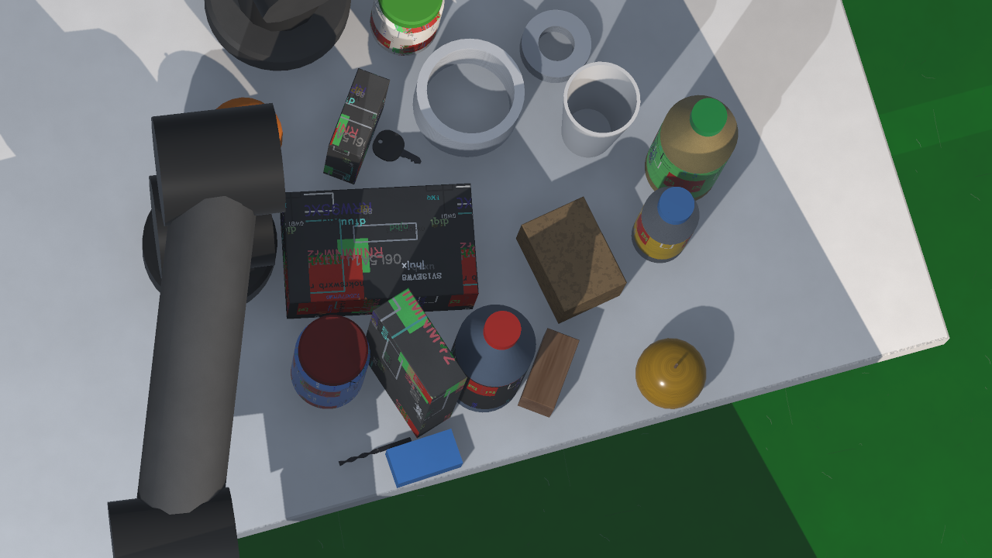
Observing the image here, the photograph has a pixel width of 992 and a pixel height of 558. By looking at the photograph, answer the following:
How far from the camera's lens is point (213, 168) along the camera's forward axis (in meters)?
3.141

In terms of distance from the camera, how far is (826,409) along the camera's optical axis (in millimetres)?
4146

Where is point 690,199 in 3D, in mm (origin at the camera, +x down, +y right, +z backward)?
(-67, 164, -3421)

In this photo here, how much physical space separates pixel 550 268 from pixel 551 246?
0.065 ft

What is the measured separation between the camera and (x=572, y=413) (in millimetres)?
3492

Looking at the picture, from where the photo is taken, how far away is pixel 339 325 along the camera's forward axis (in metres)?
3.380

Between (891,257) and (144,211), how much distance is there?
0.652m

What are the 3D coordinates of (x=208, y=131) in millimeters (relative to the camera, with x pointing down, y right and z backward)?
(-115, -224, -3150)

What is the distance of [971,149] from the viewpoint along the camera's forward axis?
422.1 cm

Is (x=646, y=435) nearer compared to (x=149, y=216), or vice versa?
(x=149, y=216)

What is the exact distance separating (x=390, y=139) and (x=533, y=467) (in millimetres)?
670

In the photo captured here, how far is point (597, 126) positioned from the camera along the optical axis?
3.546 metres

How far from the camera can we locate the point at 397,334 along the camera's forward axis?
3312 millimetres

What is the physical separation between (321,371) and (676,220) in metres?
0.326

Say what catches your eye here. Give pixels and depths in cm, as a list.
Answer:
- jar [330,362]: 337.3 cm

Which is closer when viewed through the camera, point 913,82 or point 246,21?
point 246,21

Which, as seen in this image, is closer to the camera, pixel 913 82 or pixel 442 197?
pixel 442 197

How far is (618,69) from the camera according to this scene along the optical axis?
11.312 feet
